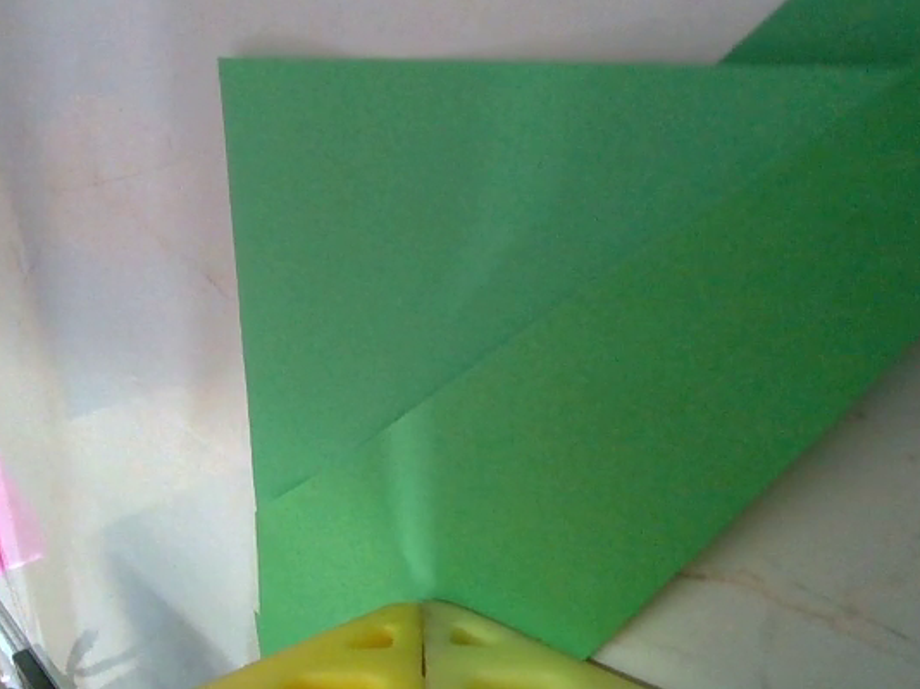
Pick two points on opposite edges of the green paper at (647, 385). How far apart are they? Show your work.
Physical size ≈ 2.3 cm
Edge pixels: (572, 296), (745, 502)
Apparent size = √((745 − 572)² + (502 − 296)²) = 269 px
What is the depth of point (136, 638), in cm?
22.8
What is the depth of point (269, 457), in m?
0.112
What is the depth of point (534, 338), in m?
0.065
